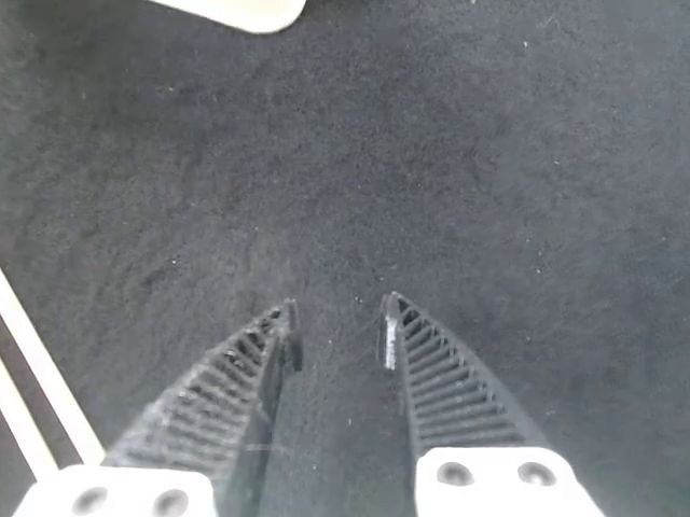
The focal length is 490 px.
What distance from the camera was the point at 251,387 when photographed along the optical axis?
99 mm

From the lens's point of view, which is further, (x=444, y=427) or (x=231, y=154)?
(x=231, y=154)

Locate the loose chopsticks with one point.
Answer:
[47, 372]

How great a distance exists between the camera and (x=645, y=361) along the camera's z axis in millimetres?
169

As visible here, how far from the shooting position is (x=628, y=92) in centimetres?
19.6

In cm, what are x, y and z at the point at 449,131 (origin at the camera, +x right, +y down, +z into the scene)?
(4.2, -4.6, 18.8)

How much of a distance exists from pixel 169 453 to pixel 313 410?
0.268 ft

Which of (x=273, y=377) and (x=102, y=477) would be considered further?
(x=273, y=377)

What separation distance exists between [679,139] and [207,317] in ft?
0.628

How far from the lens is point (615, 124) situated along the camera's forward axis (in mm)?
192

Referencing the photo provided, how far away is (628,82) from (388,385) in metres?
0.154

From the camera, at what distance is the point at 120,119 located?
18.2 cm

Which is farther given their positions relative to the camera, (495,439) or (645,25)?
(645,25)

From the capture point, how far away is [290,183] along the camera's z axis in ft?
0.589

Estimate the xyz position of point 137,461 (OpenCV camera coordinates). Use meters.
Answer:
(-0.033, 0.035, 0.082)

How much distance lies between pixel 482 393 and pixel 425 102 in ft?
0.419

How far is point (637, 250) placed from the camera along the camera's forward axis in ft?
0.588

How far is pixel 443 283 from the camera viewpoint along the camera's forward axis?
173 millimetres
